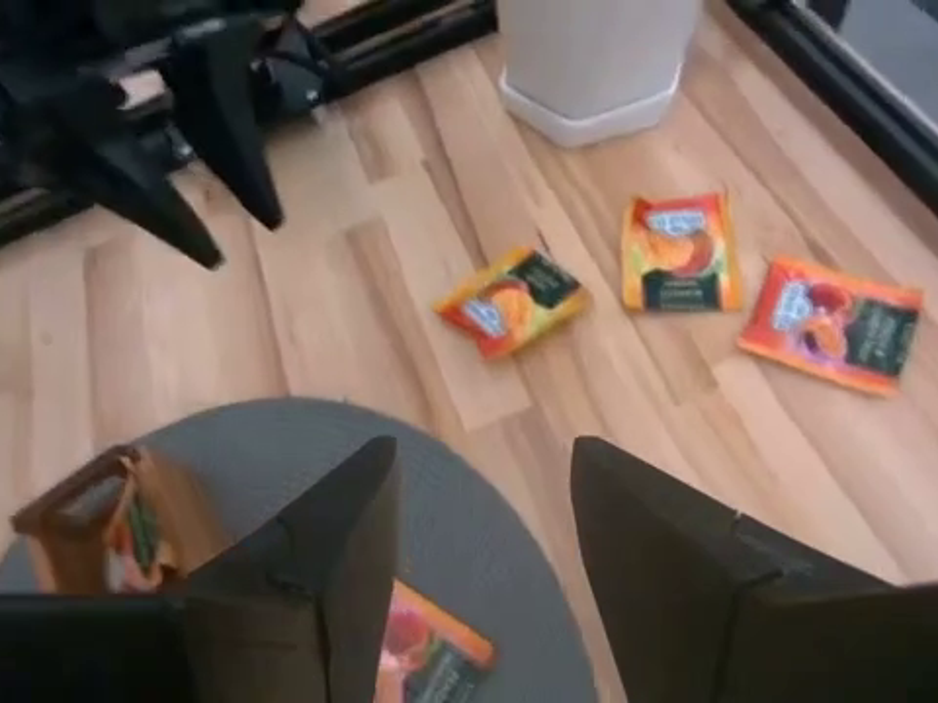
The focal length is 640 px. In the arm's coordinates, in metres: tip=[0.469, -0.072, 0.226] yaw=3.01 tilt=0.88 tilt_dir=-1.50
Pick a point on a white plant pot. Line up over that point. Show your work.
White plant pot: at (596, 49)
Going straight down, the gripper lands at: (565, 613)
Error right in the picture ≈ 0.051 m
Error up in the picture ≈ 0.291 m
Picture right, in the arm's axes = (cos(yaw), sin(yaw)) = (cos(3.01), sin(3.01)) = (-0.991, 0.131)
Picture up, in the arm's axes = (-sin(yaw), cos(yaw)) = (-0.131, -0.991)
Move = error right * picture right + error up * picture up = 0.051 * (-0.991, 0.131) + 0.291 * (-0.131, -0.991) = (-0.089, -0.282) m
New position = tip + move = (0.469, -0.072) + (-0.089, -0.282) = (0.380, -0.354) m
Distance to move = sqrt((-0.089)^2 + (-0.282)^2) = 0.296 m
Lined up before moving (within 0.02 m)? 0.296 >= 0.02, so no
